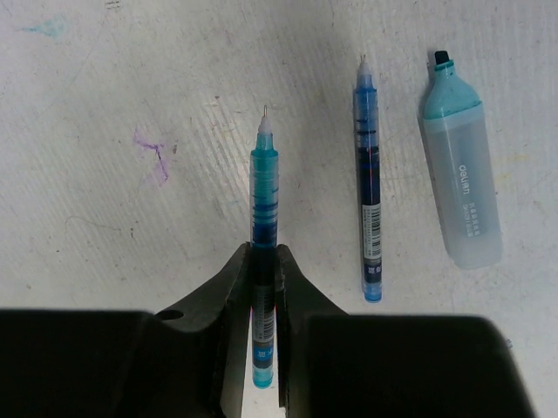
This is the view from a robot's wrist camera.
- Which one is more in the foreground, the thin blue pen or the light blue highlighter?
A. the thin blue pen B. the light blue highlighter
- A
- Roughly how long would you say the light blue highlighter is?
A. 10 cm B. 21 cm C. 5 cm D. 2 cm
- A
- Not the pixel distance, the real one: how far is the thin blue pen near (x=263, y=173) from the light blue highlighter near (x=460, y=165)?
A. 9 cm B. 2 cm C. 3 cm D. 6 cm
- A
